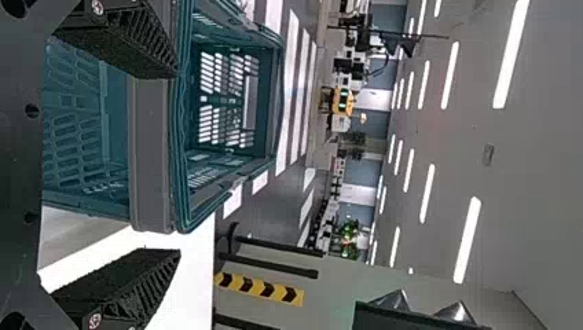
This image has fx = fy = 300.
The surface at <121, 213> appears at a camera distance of 24.3 cm.
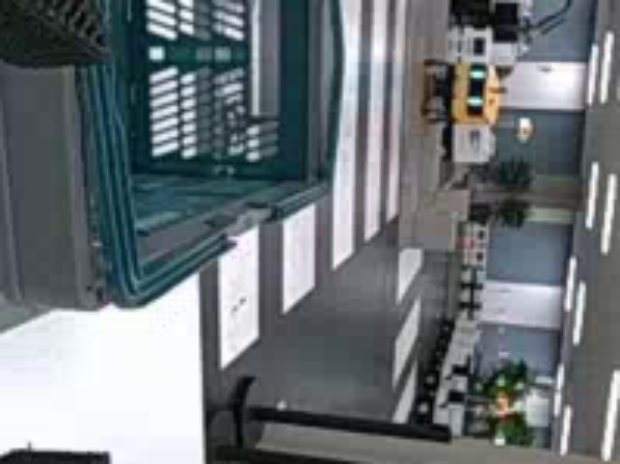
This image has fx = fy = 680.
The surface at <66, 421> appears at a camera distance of 47.9 cm.
